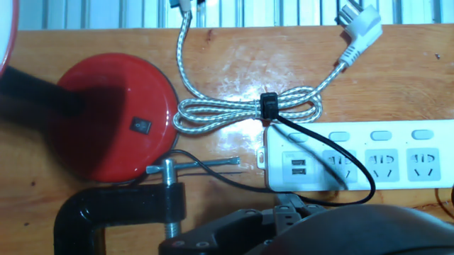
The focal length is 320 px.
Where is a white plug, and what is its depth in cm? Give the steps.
Pixel: (362, 20)
Edge pixels: (347, 32), (381, 32)
Size in pixels = 381 - 347 = 34 px
Actual size ≈ 3.5 cm
Depth = focal length · actual size / size in pixels = 320 · 3.5 / 34 = 32.9 cm
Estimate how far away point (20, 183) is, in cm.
35.7
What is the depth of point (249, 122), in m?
0.36
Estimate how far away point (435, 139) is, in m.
0.33
